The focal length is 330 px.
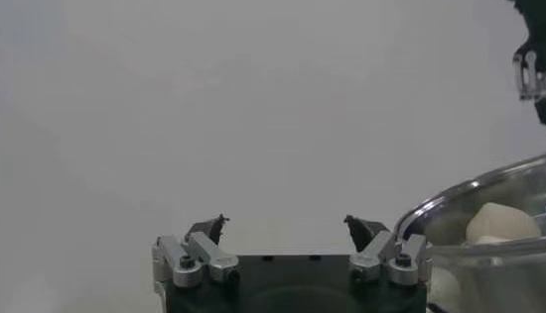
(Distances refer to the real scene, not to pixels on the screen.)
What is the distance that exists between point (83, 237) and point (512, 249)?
68.8cm

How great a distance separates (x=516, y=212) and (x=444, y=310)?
183 mm

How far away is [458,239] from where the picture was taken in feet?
1.369

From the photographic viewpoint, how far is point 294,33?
0.652 meters

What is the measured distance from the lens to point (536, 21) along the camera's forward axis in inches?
13.79

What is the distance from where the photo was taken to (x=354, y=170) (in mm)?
648

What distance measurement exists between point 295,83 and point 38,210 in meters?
0.572

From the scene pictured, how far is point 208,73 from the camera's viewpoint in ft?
2.124

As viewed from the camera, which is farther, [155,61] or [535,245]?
[155,61]

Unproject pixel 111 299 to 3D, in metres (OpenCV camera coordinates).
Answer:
(-0.318, 0.282, 0.641)

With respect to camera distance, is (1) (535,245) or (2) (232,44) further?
(2) (232,44)

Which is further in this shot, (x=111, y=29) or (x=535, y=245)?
(x=111, y=29)

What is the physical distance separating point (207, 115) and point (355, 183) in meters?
0.322

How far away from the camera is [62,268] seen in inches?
25.22

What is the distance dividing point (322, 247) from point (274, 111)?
283 mm

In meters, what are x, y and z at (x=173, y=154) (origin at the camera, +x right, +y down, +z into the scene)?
(-0.198, -0.005, 0.645)

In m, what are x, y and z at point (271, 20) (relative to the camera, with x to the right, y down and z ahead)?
(-0.003, -0.276, 0.652)

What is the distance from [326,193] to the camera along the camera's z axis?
2.123 feet

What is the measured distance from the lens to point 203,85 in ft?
2.123

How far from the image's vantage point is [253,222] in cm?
64.6

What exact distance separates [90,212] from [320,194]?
0.456m
